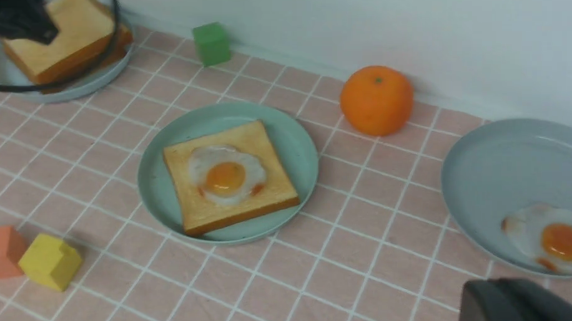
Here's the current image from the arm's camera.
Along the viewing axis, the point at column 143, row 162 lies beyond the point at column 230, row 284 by 8.4 cm.
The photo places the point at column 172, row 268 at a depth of 53.7 cm.
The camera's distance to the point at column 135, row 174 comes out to 61.7 cm.
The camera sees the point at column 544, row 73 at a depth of 58.3 cm.
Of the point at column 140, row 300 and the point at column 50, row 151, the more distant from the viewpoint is the point at column 50, row 151.
